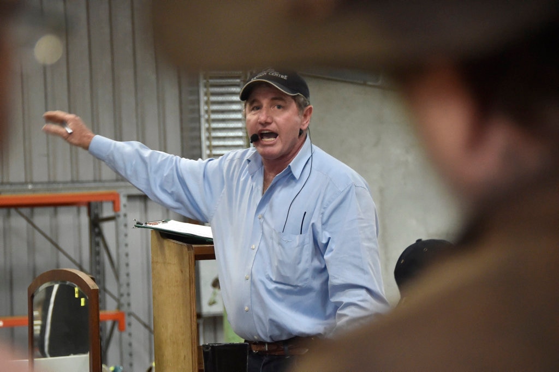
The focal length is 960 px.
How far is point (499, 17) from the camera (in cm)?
115.7
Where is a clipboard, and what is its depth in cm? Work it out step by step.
Pixel: (180, 231)
Edge pixels: (134, 221), (213, 237)
Size in the image = sqrt((213 - 134)^2 + (237 - 221)^2) = 81 px
Real size: about 24.0 cm
Distance = focal length * real size / size in the image = 960 * 24.0 / 81 = 284.4 cm
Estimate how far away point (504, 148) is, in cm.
116.0
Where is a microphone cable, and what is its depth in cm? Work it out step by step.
Pixel: (301, 187)
Edge pixels: (283, 232), (309, 128)
Size in the image = sqrt((309 - 283)^2 + (232 - 128)^2) = 107 px
Real size: about 32.1 cm
Distance = focal length * real size / size in the image = 960 * 32.1 / 107 = 288.0 cm
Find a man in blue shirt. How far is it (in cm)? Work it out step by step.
Pixel: (267, 220)
Edge pixels: (60, 111), (368, 321)
Size in the image = sqrt((368 - 60)^2 + (321 - 111)^2) = 373 px
Real size: about 106.2 cm
Distance = focal length * real size / size in the image = 960 * 106.2 / 373 = 273.3 cm
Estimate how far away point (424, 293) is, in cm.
117.0
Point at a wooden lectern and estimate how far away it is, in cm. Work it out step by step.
Pixel: (175, 301)
Edge pixels: (173, 235), (177, 370)
Size in the image = sqrt((177 - 173)^2 + (370 - 235)^2) = 135 px
Real size: about 39.1 cm
Distance = focal length * real size / size in the image = 960 * 39.1 / 135 = 278.0 cm
